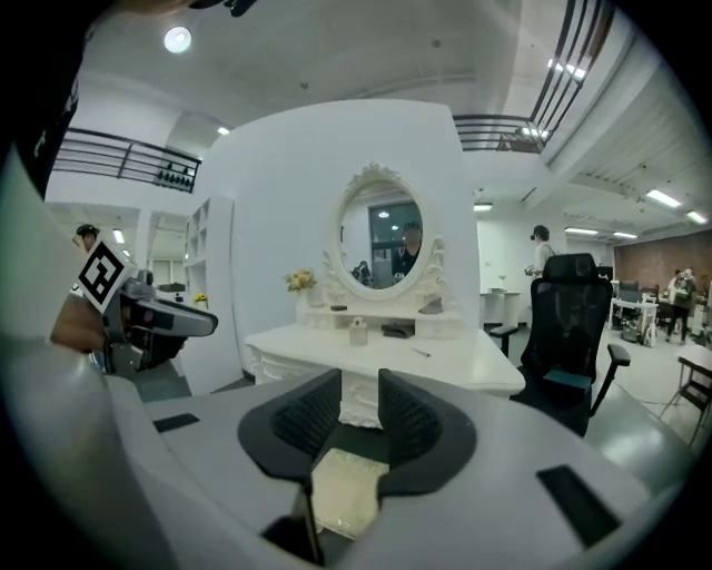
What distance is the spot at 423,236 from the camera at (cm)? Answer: Approximately 74.4 cm.
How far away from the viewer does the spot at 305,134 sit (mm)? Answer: Approximately 1047 mm.
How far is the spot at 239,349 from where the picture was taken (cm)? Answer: Approximately 154.5 cm.
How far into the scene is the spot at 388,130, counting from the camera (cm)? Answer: Approximately 79.5 cm.
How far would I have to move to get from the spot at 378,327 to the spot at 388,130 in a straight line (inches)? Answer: Approximately 44.7 in.
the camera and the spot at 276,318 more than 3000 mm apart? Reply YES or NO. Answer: NO.
